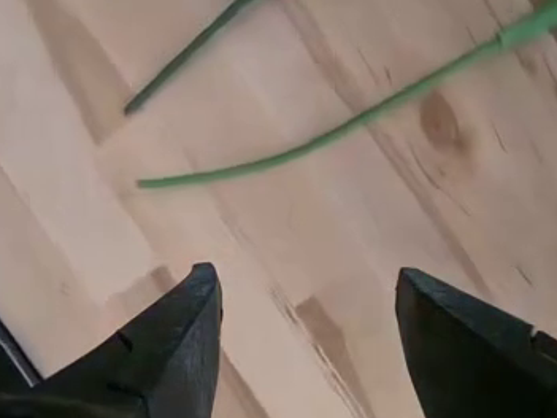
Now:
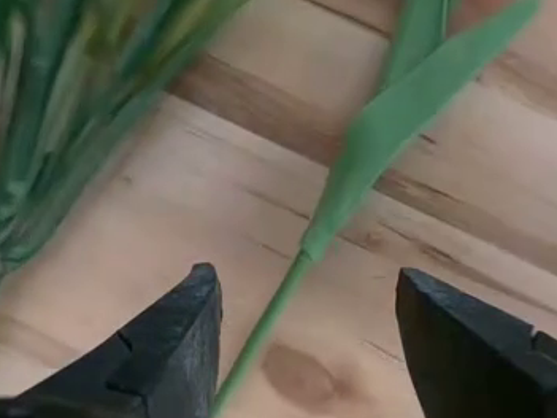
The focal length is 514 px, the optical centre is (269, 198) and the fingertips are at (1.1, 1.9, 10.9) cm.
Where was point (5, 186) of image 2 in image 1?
out of view
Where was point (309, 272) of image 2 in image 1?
[482, 60]
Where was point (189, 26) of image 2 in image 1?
out of view
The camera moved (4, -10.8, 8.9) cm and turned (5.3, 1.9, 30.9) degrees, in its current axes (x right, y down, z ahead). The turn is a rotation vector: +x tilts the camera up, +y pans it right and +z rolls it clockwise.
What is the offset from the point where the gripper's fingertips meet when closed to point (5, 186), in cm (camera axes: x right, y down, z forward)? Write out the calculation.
Match in image 1: out of view, so can't triangulate
Depth by eye: about 16.3 cm
Right of the camera = (x - centre x) * depth / focal length = (5 - 269) * 16.3 / 514 = -8.4 cm
Down from the camera = (y - centre y) * depth / focal length = (186 - 198) * 16.3 / 514 = -0.4 cm
From the fingertips = (right, down, depth) - fingertips = (-8.4, -0.4, 16.3) - (1.1, 1.9, 10.9) = (-9.5, -2.3, 5.4) cm
Between the fingers? no
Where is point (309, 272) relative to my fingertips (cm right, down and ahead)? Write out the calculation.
Match in image 1: (482, 60)
Lens distortion: small
Corrected for the turn = (482, 60) rotated by (-5.3, -1.9, -30.9) degrees = (373, 28)
Parallax in y = 28 - 272 = -244 px
Pixels from centre = 28 - 198 = -170 px
Depth = (focal length * move down - pixels from centre * move ahead) / parallax = (514 * (-10.8) - (-170) * 8.9) / (-244) = (-5551.2 - (-1513)) / (-244) = -4038.2 / (-244) = 16.6 cm
Right of the camera = (x - centre x) * depth / focal length = (309 - 269) * 16.6 / 514 = 1.3 cm
Down from the camera = (y - centre y) * depth / focal length = (272 - 198) * 16.6 / 514 = 2.4 cm
From the fingertips = (right, down, depth) - fingertips = (1.3, 2.4, 16.6) - (1.1, 1.9, 10.9) = (0.2, 0.5, 5.7) cm
Between the fingers? no
